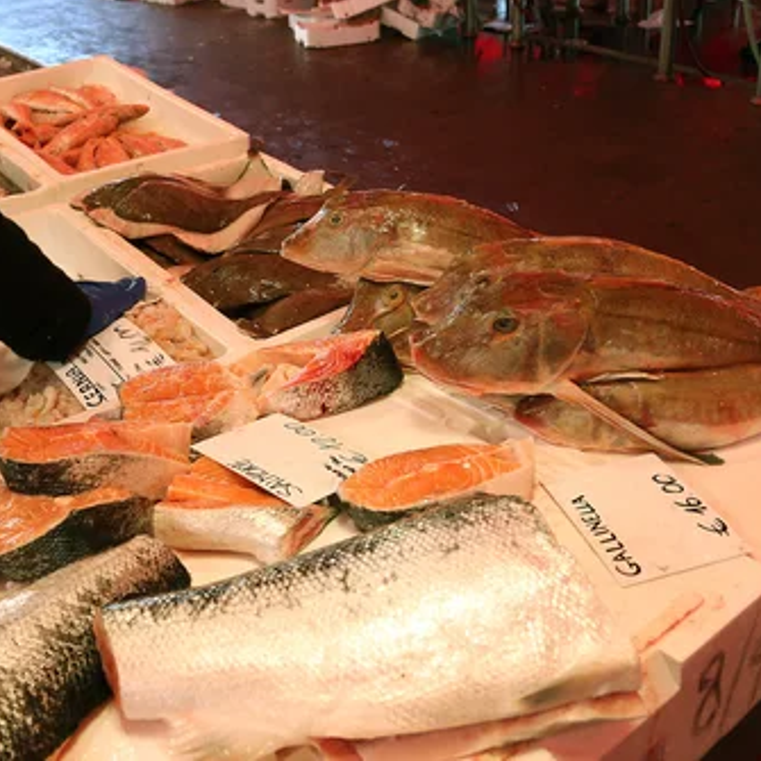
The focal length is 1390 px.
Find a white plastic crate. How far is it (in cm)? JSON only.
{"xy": [128, 89], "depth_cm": 200.9}
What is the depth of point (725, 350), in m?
1.024
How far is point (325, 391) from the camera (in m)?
1.097
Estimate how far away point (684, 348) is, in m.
1.016
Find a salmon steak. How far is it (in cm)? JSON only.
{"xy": [94, 457], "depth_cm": 98.6}
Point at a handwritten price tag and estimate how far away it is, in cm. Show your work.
Position in the image: (644, 519)
Opposite edges: (546, 482), (743, 553)
Span in pixels = √((743 − 546)² + (553 − 482)²) = 209 px
Physical span ≈ 14.3 cm
Distance from the camera = focal length × physical span ÷ span in pixels = 1390 × 14.3 ÷ 209 = 95.1 cm
